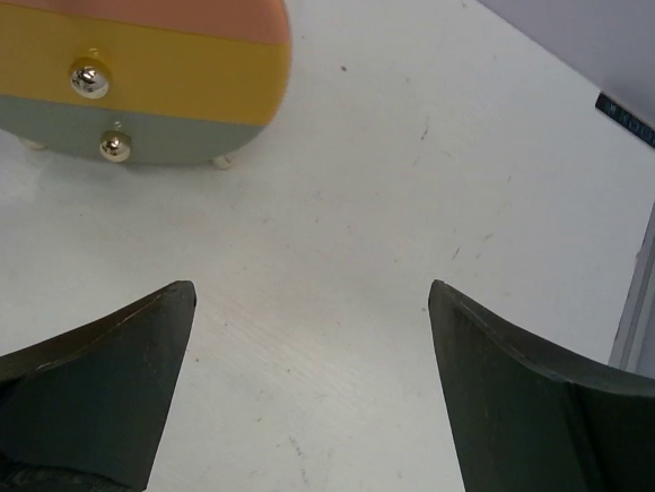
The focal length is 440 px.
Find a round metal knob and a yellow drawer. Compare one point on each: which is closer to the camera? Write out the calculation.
Round metal knob: pixel (115, 147), depth ≈ 30.9 cm
Yellow drawer: pixel (173, 74), depth ≈ 25.3 cm
Compare the depths: 25.3 < 30.9
Answer: yellow drawer
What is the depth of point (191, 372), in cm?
34.1
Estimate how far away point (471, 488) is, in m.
0.107
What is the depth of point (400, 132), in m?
0.458
